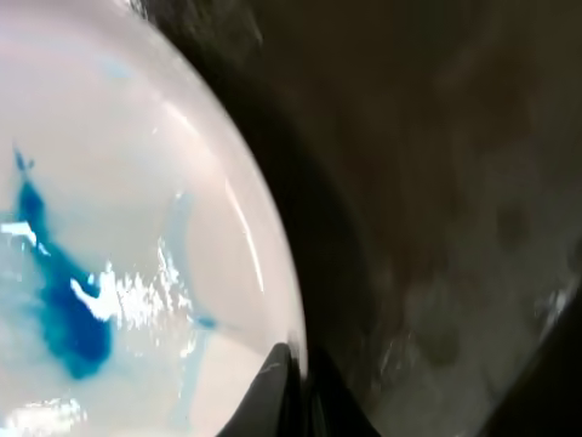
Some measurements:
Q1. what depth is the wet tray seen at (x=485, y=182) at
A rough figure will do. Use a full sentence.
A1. The distance from the camera to the wet tray seen at (x=485, y=182) is 4 inches.

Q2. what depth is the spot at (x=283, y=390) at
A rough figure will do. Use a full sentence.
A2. The distance from the camera to the spot at (x=283, y=390) is 3 inches.

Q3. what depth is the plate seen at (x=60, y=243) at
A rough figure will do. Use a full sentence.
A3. The distance from the camera to the plate seen at (x=60, y=243) is 4 inches.

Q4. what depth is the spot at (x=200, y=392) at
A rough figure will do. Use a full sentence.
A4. The distance from the camera to the spot at (x=200, y=392) is 4 inches.

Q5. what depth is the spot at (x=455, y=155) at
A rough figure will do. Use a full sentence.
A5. The distance from the camera to the spot at (x=455, y=155) is 4 inches.

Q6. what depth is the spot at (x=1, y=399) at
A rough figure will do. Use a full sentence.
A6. The distance from the camera to the spot at (x=1, y=399) is 5 inches.

